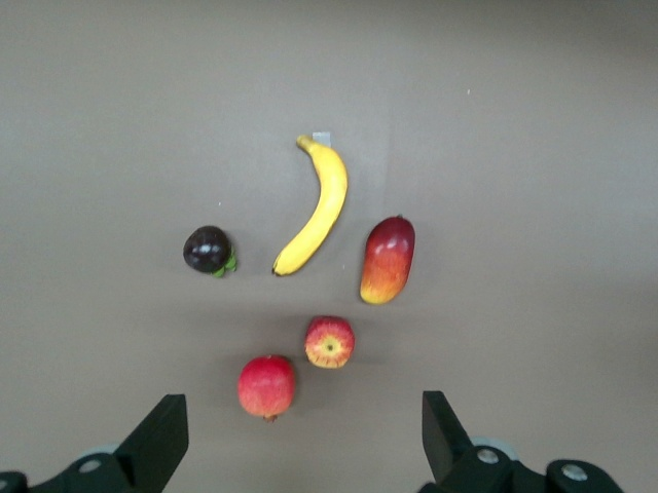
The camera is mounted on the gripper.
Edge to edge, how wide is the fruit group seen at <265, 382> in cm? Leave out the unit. 7.3
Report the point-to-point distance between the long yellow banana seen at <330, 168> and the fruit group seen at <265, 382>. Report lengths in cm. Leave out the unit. 28.7
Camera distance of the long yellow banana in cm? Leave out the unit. 52.0
